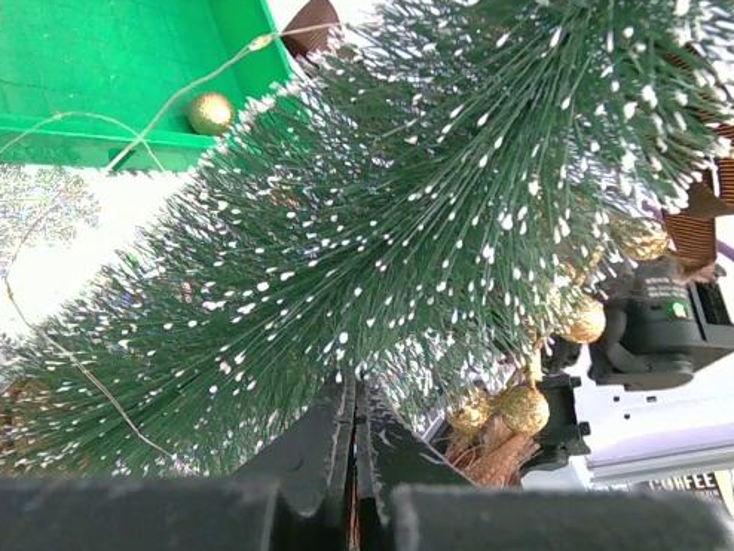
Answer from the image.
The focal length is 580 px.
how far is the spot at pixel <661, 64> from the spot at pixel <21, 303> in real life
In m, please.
0.351 m

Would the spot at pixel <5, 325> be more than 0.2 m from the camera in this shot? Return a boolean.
true

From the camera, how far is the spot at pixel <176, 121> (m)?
0.490 m

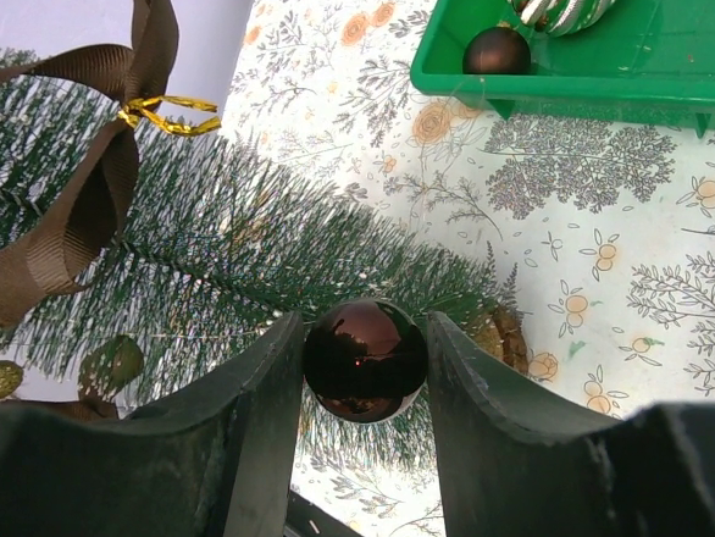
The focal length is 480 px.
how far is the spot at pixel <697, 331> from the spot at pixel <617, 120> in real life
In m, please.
0.136 m

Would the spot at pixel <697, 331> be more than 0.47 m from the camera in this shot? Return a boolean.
false

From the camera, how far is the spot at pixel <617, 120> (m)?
0.294 m

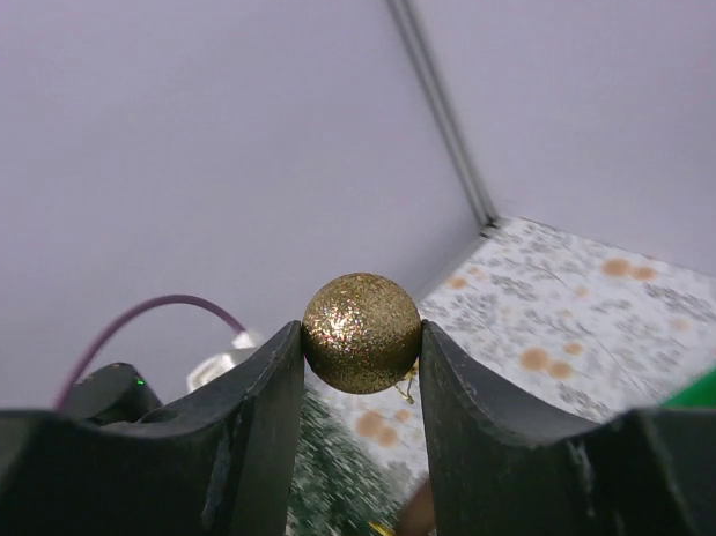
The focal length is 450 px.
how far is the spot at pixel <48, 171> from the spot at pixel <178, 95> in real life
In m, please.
0.188 m

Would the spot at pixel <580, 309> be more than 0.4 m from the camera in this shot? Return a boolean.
true

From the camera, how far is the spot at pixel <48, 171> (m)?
0.564 m

